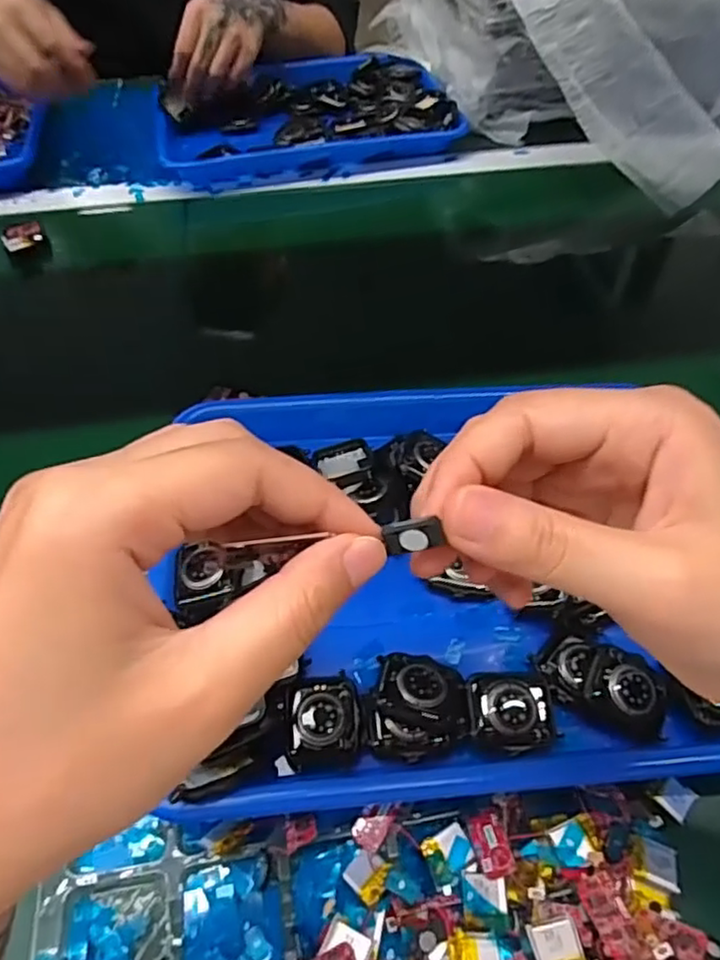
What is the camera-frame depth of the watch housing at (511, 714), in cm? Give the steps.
Edges: (470, 714), (552, 714)
Real size across the view ~ 4.0 cm
Size in pixels = 552 - 470 = 82 px
Focal length ~ 660 px
Depth = focal length * real size / size in pixels = 660 * 4.0 / 82 = 32.2 cm
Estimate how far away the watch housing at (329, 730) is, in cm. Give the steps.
Edges: (323, 678), (322, 771)
Real size across the view ~ 4.5 cm
Size in pixels = sqrt((323 - 322)**2 + (771 - 678)**2) = 93 px
Depth = focal length * real size / size in pixels = 660 * 4.5 / 93 = 31.9 cm
